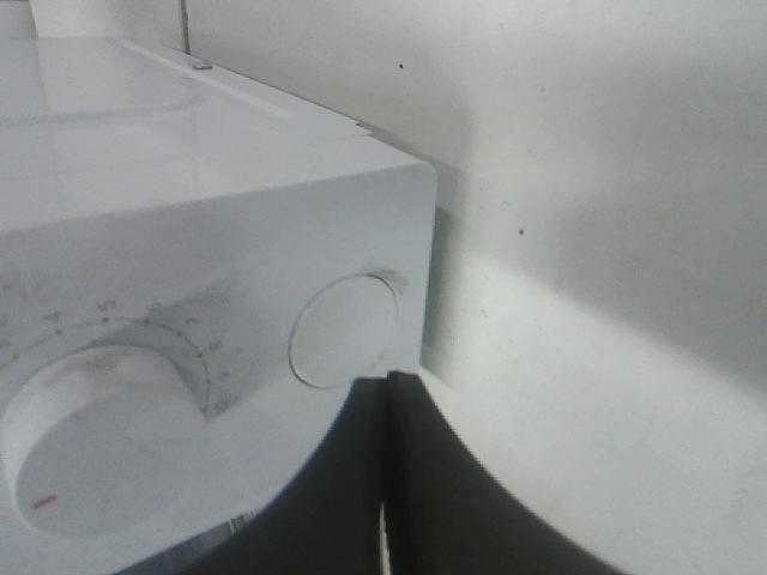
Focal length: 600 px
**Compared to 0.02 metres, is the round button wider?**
Yep

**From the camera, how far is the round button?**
0.16 metres

